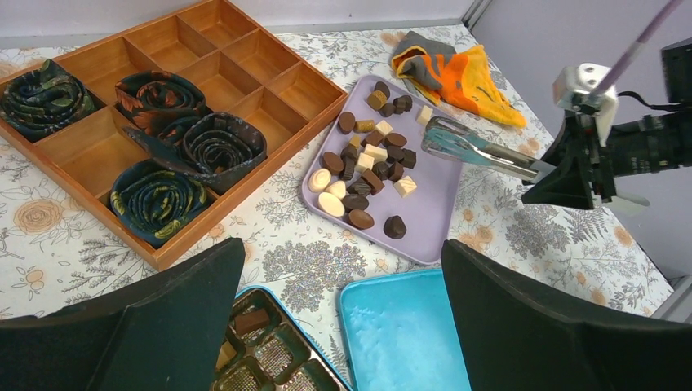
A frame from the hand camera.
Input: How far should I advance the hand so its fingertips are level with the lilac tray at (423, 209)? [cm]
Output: 24.5 centimeters
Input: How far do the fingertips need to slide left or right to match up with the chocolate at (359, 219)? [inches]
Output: 0.7 inches right
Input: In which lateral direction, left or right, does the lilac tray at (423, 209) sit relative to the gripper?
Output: right
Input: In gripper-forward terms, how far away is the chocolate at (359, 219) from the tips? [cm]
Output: 19.4 centimeters
